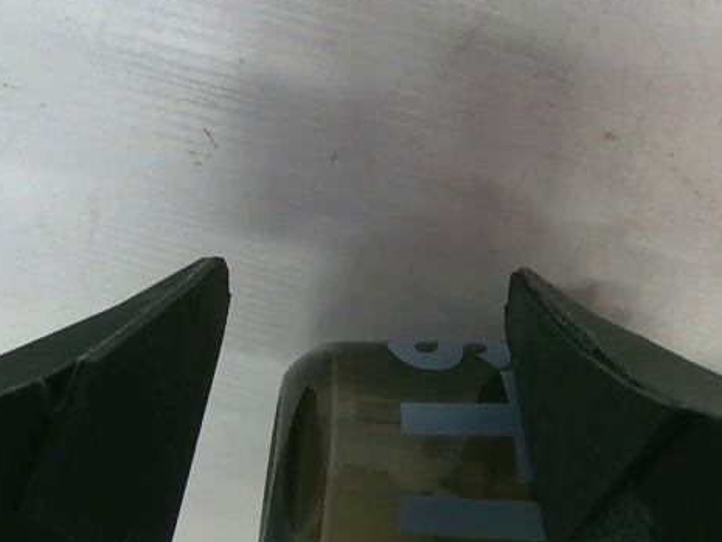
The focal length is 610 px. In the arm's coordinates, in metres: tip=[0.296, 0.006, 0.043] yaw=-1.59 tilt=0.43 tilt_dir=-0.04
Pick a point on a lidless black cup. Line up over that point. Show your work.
Lidless black cup: at (399, 472)
Spot straight below the gripper: (368, 219)
Gap right in the image: about 0.008 m
Gap up in the image: about -0.022 m
Image right, in the arm's axes = (cos(yaw), sin(yaw)) = (cos(-1.59), sin(-1.59)) = (-0.019, -1.000)
Image up, in the arm's axes = (-sin(yaw), cos(yaw)) = (1.000, -0.019)
Move = gap right * image right + gap up * image up = 0.008 * (-0.019, -1.000) + (-0.022) * (1.000, -0.019) = (-0.022, -0.008) m
Goal = tip + move = (0.296, 0.006) + (-0.022, -0.008) = (0.274, -0.002) m
Length of the move = sqrt((-0.022)^2 + (-0.008)^2) = 0.023 m
Lined up before the move (within 0.02 m)? 0.023 >= 0.02, so no
